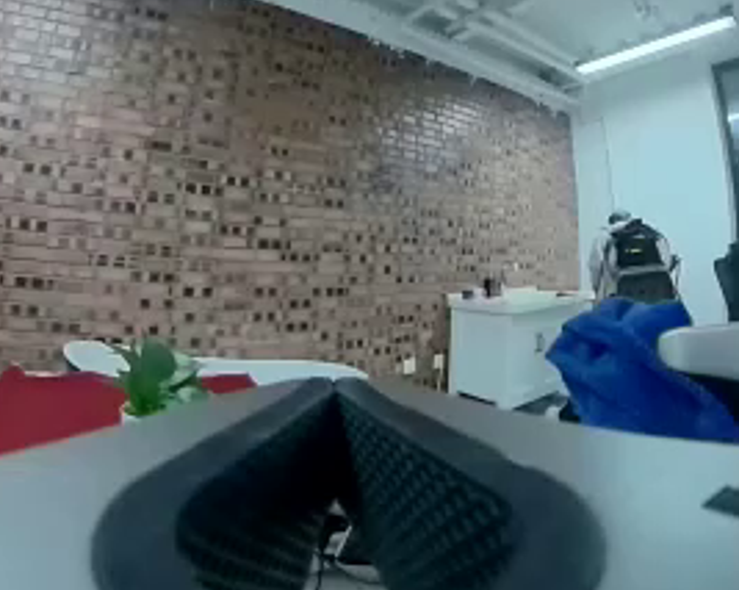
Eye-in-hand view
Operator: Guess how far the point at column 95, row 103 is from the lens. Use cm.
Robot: approximately 162.9 cm
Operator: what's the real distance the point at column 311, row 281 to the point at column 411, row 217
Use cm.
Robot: approximately 86.5 cm
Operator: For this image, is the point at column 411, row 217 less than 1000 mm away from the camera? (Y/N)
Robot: N
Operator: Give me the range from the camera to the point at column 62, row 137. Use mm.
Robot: approximately 1572 mm
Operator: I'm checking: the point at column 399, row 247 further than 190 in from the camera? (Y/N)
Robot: N
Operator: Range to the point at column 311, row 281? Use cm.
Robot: approximately 244.4 cm
